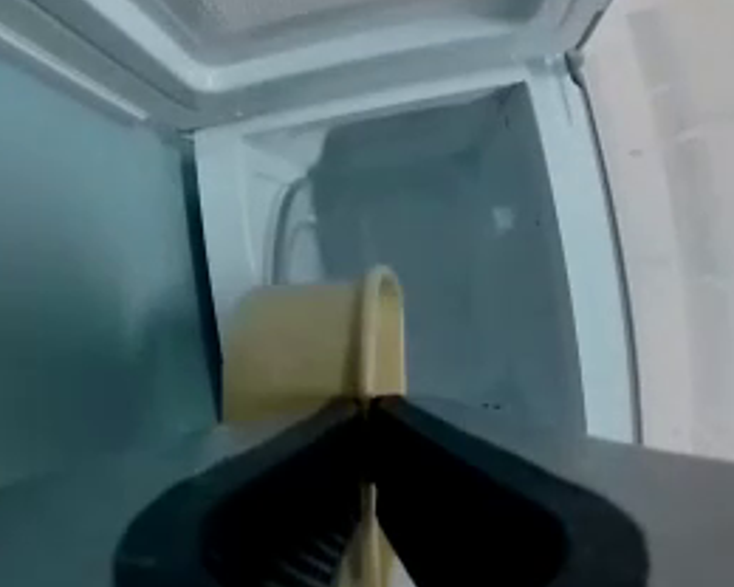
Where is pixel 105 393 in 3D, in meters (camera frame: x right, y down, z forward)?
(-0.122, 0.052, 0.187)

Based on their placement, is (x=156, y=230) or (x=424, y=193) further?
(x=424, y=193)

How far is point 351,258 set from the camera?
1.573 feet

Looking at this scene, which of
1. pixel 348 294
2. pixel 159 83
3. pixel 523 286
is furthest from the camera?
pixel 523 286

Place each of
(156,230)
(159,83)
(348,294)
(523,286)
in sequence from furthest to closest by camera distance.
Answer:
1. (523,286)
2. (156,230)
3. (159,83)
4. (348,294)

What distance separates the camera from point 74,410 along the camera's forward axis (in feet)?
0.550

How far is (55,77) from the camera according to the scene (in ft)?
0.466

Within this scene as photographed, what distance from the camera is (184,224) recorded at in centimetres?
26.1

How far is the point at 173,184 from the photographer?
24.9cm

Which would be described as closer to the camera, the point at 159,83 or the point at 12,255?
the point at 12,255

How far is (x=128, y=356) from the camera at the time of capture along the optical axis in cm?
20.5

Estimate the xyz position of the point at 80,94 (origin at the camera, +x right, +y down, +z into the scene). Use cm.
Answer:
(-13.6, -8.7, 16.1)

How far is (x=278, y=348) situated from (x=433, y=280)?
35.9 centimetres

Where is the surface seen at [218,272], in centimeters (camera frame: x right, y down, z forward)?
(-8.9, -1.1, 24.9)

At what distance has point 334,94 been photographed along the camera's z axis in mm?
213

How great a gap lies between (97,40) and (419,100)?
0.550 ft

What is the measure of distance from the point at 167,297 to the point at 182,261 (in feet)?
0.093

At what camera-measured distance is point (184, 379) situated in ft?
0.822

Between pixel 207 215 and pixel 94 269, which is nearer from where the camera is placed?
pixel 94 269

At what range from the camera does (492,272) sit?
461 millimetres

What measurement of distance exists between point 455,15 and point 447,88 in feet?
0.189

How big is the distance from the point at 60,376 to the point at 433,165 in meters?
0.395

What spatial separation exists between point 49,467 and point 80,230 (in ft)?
0.341
